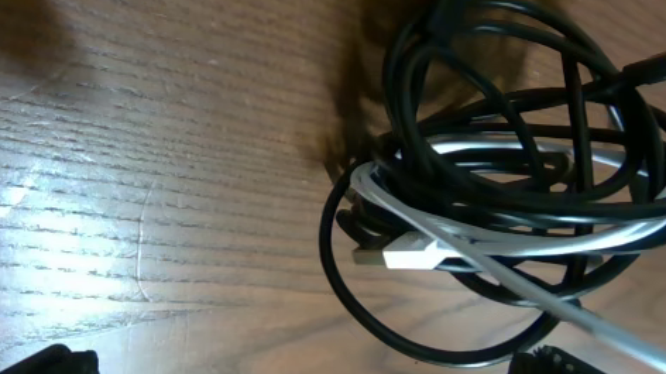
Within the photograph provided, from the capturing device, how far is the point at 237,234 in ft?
0.570

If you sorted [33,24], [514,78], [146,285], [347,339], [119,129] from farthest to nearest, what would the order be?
1. [347,339]
2. [514,78]
3. [146,285]
4. [119,129]
5. [33,24]

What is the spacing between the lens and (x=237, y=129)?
0.503 feet

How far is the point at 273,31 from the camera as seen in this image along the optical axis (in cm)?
14.4

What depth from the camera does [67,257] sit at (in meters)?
0.144

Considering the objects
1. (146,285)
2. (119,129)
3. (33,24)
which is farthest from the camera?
(146,285)

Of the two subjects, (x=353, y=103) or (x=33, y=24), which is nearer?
(x=33, y=24)

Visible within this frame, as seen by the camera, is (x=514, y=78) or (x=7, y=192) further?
(x=514, y=78)

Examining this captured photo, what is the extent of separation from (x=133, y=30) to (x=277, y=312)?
13.2 centimetres

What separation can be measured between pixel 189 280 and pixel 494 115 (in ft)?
0.427

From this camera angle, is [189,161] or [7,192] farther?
[189,161]

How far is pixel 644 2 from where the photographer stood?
0.737 ft

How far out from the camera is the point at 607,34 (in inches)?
8.78

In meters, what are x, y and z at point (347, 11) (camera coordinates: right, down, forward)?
(0.005, -0.057, 0.153)

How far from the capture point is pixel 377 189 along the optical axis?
14.3cm

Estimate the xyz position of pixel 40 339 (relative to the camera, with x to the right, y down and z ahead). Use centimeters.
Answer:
(-10.4, 5.4, 15.3)

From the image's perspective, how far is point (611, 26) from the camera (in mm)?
222

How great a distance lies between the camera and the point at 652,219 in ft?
0.416

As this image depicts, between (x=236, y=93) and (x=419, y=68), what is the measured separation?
0.065 m

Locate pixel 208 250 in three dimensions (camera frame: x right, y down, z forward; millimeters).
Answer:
(-48, 24, 170)

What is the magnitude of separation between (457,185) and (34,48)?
0.118 meters

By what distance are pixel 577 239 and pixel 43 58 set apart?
15.1 centimetres

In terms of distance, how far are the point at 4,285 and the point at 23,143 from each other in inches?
1.97
